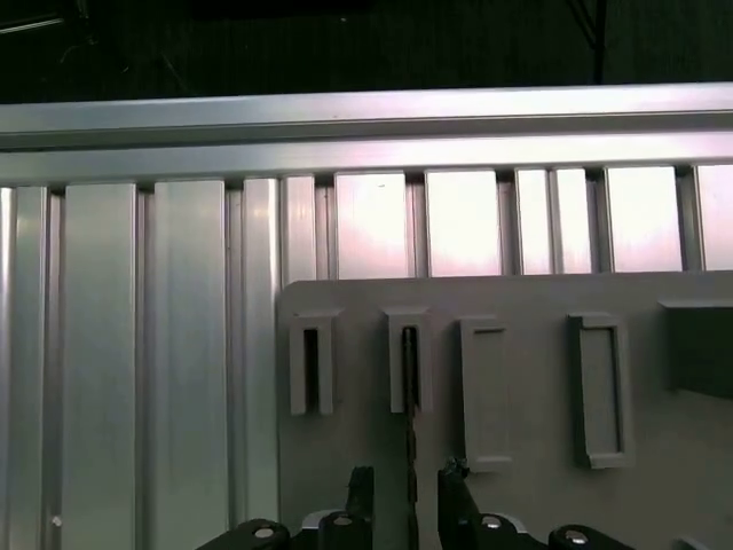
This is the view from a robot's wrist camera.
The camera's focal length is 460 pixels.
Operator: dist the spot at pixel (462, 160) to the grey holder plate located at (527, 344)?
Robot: About 8.3 cm
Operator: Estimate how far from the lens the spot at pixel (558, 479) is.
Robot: About 18.5 cm
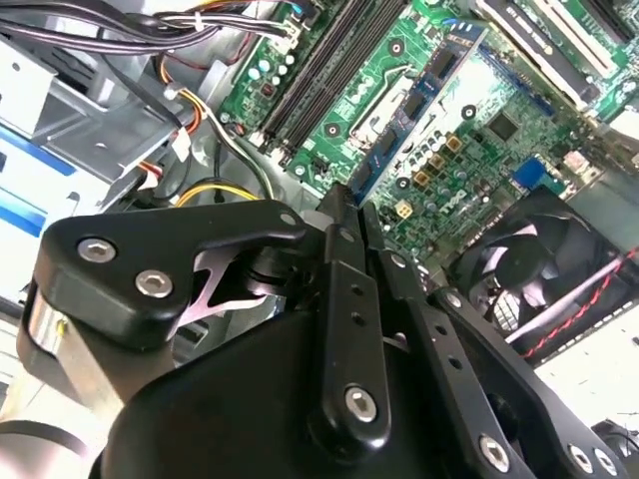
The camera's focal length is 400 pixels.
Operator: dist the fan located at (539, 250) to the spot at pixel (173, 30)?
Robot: About 26.2 cm
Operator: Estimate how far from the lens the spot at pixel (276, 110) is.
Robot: About 29.6 cm
